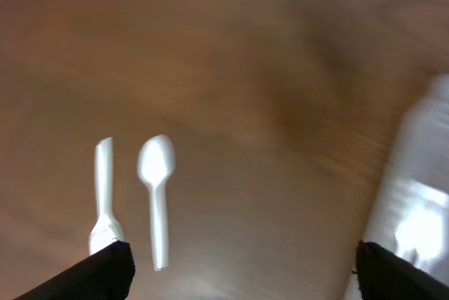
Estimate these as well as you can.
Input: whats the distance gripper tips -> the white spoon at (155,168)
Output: My estimate: 11.9 inches.
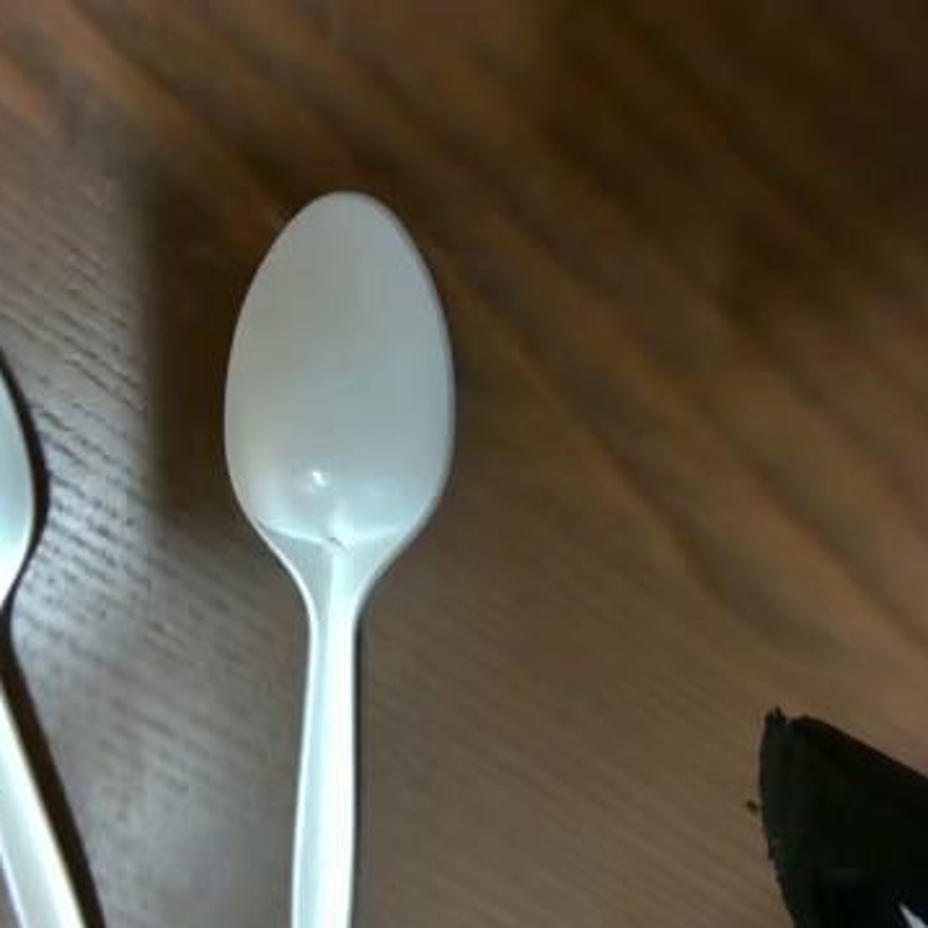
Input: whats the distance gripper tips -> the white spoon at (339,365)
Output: My estimate: 2.6 inches.
